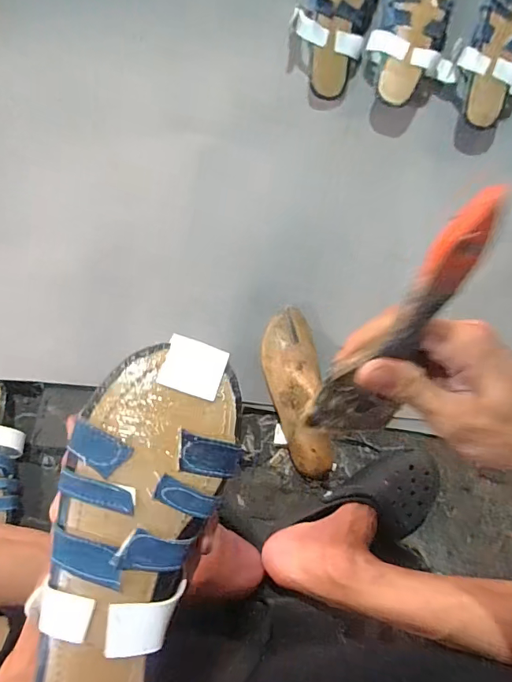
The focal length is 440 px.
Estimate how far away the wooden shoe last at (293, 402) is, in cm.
61.4
